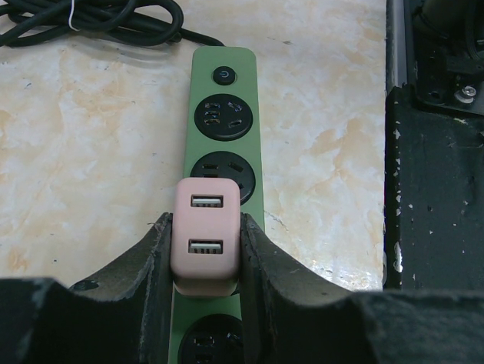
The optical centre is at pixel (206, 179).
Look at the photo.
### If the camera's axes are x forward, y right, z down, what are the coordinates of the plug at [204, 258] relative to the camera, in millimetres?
(117, -1, 28)

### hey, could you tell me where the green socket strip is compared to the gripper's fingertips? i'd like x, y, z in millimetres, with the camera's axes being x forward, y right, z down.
(75, 5, -85)

